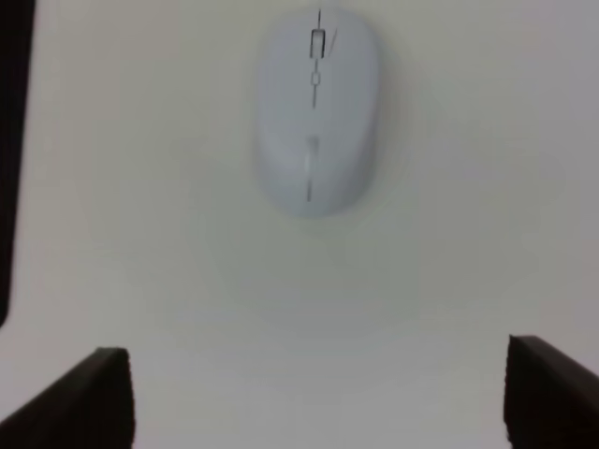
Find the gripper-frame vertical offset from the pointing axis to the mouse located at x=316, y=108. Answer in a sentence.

Aligning the fingers with the mouse located at x=316, y=108, as seen in the wrist camera, takes a vertical move of 2.0 centimetres up.

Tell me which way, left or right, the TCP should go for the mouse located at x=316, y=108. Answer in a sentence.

In this image, the mouse located at x=316, y=108 sits on the gripper's right.

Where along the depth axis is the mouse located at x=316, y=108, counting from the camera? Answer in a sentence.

The range from the camera to the mouse located at x=316, y=108 is 27.3 centimetres.

